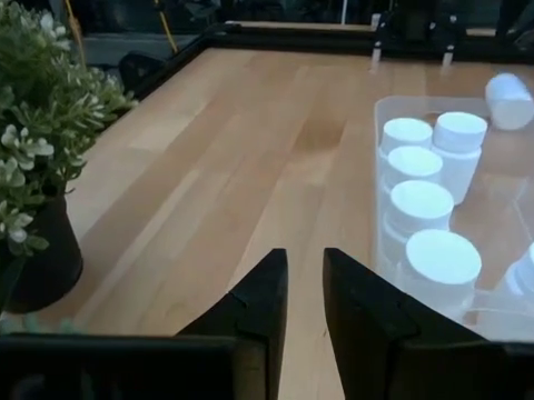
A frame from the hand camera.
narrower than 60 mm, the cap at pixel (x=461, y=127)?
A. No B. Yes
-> B
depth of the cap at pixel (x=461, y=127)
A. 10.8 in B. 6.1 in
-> A
